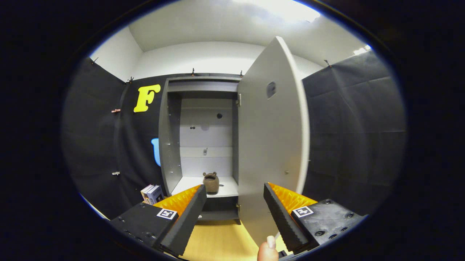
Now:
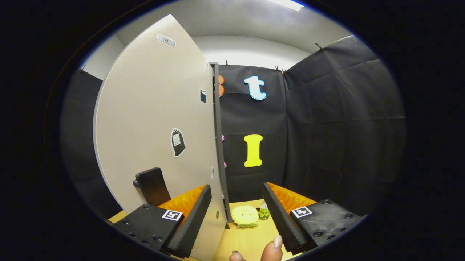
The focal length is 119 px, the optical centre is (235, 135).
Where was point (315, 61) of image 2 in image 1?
[322, 77]
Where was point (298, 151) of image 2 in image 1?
hidden
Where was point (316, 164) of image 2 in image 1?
[316, 169]
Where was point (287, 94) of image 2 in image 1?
hidden
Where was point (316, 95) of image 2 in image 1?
[320, 109]
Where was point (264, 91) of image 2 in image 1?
hidden
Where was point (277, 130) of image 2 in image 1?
hidden
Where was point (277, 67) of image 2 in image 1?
hidden
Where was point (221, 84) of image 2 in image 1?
hidden
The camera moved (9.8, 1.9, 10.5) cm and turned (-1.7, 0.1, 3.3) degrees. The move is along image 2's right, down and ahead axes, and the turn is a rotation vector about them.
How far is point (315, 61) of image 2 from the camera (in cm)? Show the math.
In image 1: (322, 77)
Lens distortion: too large to triangulate
Estimated depth ≈ 53.0 cm
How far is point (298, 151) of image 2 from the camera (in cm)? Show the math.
In image 1: hidden, so can't triangulate
Estimated depth ≈ 85.7 cm
